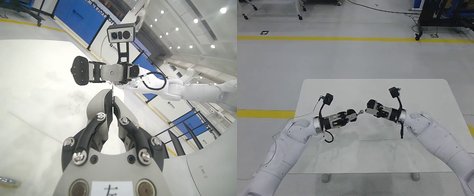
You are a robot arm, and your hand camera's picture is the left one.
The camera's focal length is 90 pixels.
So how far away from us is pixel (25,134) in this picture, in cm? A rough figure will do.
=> 18
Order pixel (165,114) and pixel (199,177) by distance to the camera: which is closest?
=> pixel (199,177)
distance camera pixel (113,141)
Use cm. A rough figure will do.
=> 36
